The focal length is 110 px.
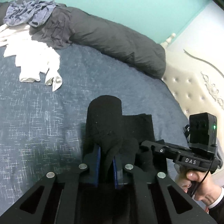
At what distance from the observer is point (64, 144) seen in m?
0.162

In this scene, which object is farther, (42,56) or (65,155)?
(42,56)

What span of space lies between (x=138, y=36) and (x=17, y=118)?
2.634ft

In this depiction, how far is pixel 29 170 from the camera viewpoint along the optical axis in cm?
10.0

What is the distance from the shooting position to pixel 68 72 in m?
0.288

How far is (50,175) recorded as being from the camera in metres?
0.061

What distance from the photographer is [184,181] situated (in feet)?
0.532

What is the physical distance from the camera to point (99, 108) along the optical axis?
0.141 meters

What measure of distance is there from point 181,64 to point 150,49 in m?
0.408

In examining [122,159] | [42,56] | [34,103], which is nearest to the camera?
[122,159]

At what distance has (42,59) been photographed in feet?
0.754

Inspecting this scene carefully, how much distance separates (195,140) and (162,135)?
0.211 metres

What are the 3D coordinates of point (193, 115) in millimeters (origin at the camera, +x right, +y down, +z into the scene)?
(200, 6, 204)

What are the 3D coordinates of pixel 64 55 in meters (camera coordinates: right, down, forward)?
(-0.171, -0.213, 0.330)

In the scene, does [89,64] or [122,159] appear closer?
[122,159]

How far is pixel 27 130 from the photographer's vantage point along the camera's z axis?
0.432 feet
